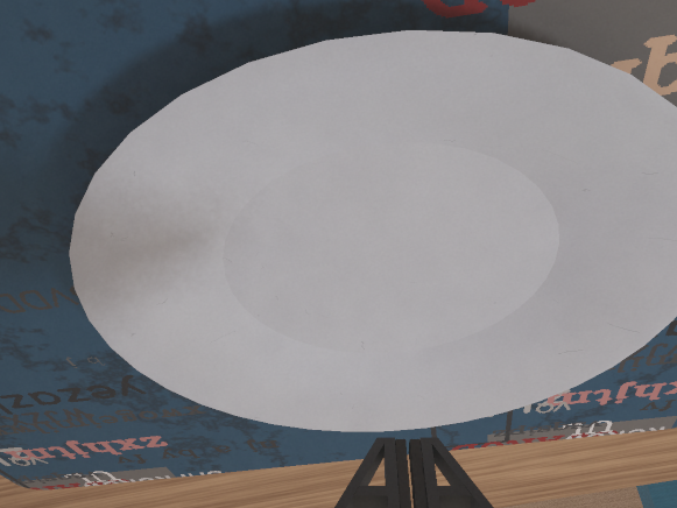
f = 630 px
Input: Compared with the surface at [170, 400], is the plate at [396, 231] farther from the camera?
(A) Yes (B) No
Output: B
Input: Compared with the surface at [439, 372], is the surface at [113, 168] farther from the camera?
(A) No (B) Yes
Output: A
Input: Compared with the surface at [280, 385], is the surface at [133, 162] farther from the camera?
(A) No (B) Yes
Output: A
